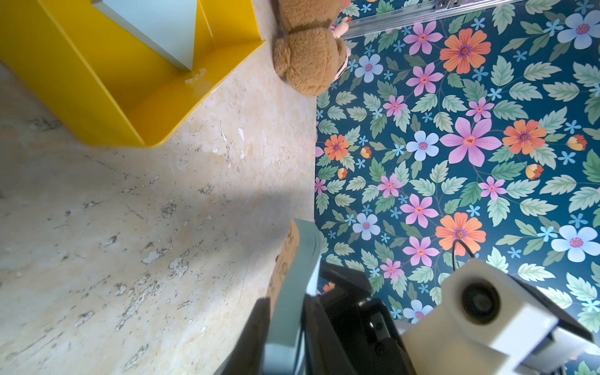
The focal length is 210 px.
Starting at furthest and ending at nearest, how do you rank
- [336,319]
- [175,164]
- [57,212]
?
1. [175,164]
2. [336,319]
3. [57,212]

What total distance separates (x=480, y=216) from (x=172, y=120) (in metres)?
0.818

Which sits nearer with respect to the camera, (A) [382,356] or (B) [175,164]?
(A) [382,356]

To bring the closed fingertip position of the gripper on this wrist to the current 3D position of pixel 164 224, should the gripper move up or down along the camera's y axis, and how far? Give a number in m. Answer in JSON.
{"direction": "up", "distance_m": 0.020}

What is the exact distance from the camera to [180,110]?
0.142m

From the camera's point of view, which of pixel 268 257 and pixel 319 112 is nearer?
pixel 268 257

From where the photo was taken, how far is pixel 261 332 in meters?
0.071

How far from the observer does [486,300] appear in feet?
0.334

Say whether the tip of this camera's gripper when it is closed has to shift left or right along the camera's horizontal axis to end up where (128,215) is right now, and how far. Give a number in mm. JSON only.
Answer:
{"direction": "left", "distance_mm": 127}

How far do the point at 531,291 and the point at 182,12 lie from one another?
0.307 metres

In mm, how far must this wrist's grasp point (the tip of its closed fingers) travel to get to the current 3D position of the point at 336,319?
91

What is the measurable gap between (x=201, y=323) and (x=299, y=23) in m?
0.448

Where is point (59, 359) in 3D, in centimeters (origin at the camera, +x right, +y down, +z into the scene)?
(-14.3, 9.9, 12.9)

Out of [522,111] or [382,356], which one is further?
[522,111]

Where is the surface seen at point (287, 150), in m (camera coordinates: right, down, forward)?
(-0.007, -0.083, 0.482)

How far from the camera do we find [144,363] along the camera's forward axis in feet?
0.592

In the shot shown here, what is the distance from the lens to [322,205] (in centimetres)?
80.8

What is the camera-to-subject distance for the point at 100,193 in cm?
14.8

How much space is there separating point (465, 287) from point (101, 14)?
0.278 metres

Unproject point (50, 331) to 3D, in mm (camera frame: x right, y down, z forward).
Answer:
(-144, 80, 125)

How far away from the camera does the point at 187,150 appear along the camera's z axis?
21.9 cm

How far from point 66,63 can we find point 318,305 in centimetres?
14.6

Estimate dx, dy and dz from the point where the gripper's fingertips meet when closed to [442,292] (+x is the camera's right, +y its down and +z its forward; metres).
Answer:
(0.088, 0.005, 0.025)

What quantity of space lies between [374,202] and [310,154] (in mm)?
286

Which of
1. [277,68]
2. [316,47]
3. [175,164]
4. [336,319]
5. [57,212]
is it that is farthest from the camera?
[277,68]

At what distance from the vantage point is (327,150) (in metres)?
0.792

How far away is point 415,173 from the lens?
686 mm
